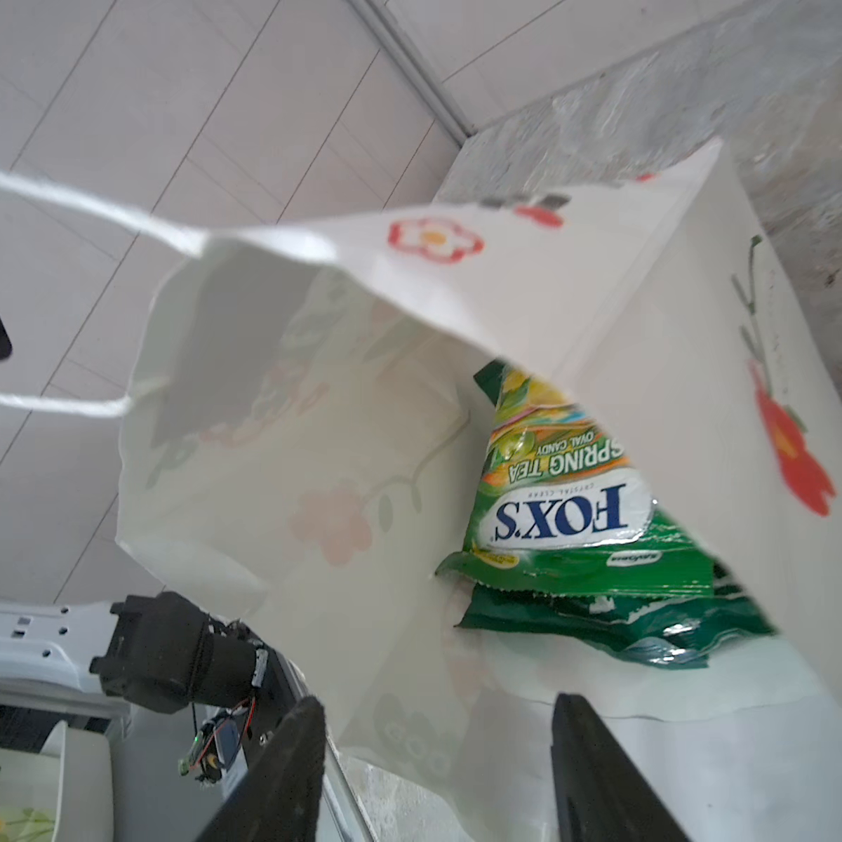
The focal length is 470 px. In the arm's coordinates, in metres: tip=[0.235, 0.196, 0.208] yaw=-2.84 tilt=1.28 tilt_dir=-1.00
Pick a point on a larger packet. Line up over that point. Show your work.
Larger packet: at (571, 530)
Spot straight below the gripper: (730, 805)
Offset right in the image ≈ -0.006 m
Offset up in the image ≈ 0.089 m
Image right, in the arm's axes = (cos(yaw), sin(yaw)) = (cos(-2.84), sin(-2.84)) = (-0.955, -0.297)
Image up, in the arm's axes = (-sin(yaw), cos(yaw)) = (0.297, -0.955)
Move = offset right × image right + offset up × image up = -0.006 × (-0.955, -0.297) + 0.089 × (0.297, -0.955) = (0.032, -0.083) m
New position = tip + move = (0.235, 0.196) + (0.032, -0.083) = (0.267, 0.113) m
Length of the move = √(0.032² + (-0.083)²) = 0.089 m
Lined up before moving (within 0.02 m)? 0.089 ≥ 0.02, so no
